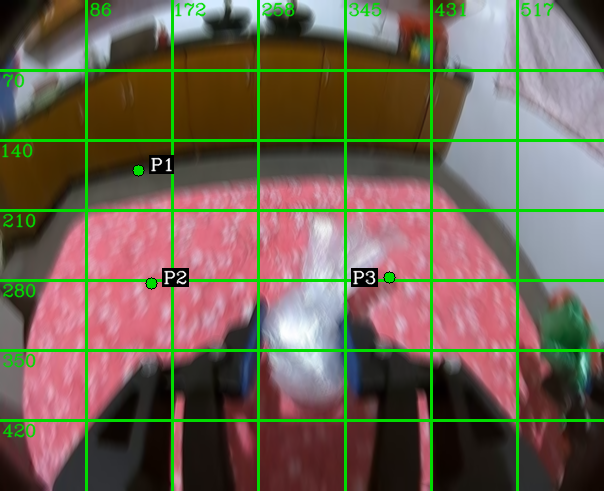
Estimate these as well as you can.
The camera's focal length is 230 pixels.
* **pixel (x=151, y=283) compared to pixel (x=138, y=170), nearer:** pixel (x=151, y=283)
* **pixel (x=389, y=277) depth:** 18.3 cm
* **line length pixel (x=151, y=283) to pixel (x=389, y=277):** 19.7 cm
